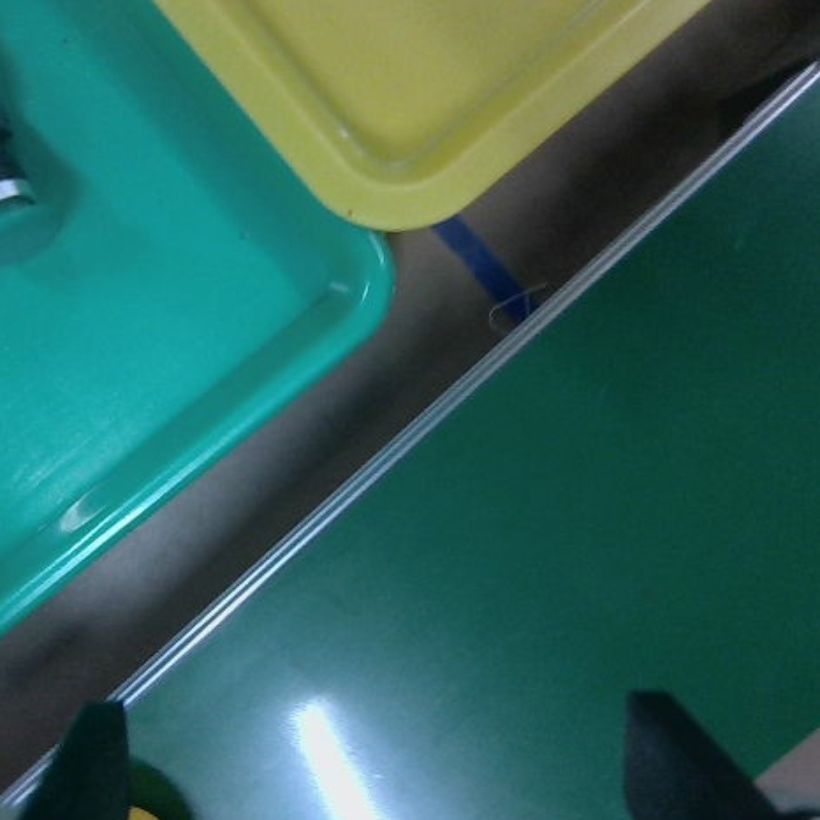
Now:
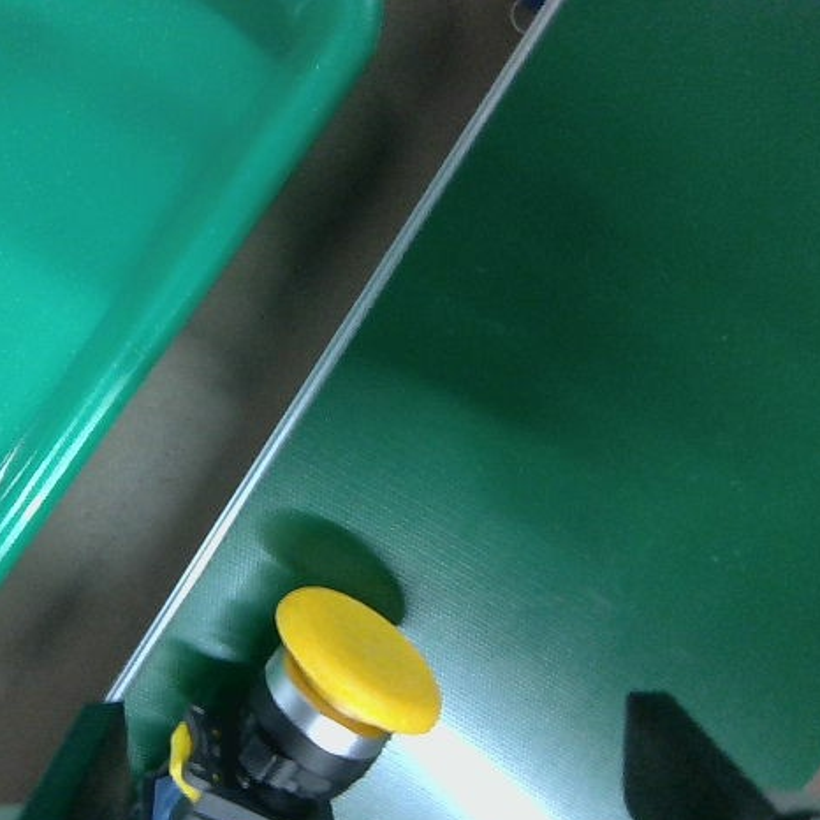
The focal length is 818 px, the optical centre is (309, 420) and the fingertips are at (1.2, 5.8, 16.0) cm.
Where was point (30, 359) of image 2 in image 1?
[72, 468]
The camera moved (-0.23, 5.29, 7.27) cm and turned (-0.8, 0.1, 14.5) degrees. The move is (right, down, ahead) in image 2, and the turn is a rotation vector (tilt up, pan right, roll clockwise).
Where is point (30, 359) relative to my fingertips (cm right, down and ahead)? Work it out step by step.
Same point in image 1: (72, 468)
Lens distortion: small
Corrected for the turn = (72, 468) rotated by (0.8, -0.1, -14.5) degrees = (89, 515)
Parallax in y = 515 - 359 = 156 px
Pixels from centre = 515 - 420 = 95 px
Depth = (focal length × move down - pixels from centre × move ahead) / parallax = (818 × 5.29 - 95 × 7.27) / 156 = (4327.22 - 690.65) / 156 = 3636.57 / 156 = 23.3 cm
Right of the camera = (x - centre x) × depth / focal length = (30 - 309) × 23.3 / 818 = -7.9 cm
Down from the camera = (y - centre y) × depth / focal length = (359 - 420) × 23.3 / 818 = -1.7 cm
Offset = (right, down, depth) - fingertips = (-7.9, -1.7, 23.3) - (1.2, 5.8, 16.0) = (-9.1, -7.5, 7.3) cm
Between the fingers? no
